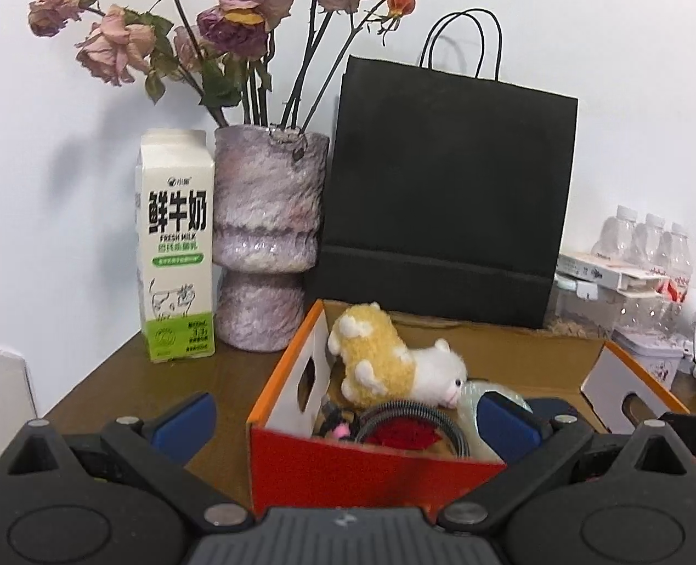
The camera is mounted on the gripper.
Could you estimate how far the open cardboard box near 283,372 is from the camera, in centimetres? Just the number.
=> 25.8
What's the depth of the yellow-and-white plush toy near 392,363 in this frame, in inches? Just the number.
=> 12.9
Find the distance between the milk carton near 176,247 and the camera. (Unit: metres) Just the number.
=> 0.362
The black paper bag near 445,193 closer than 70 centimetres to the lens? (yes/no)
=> Yes
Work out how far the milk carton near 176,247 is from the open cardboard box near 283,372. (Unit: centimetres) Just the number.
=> 18.4
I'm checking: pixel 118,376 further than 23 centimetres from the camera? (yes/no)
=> Yes
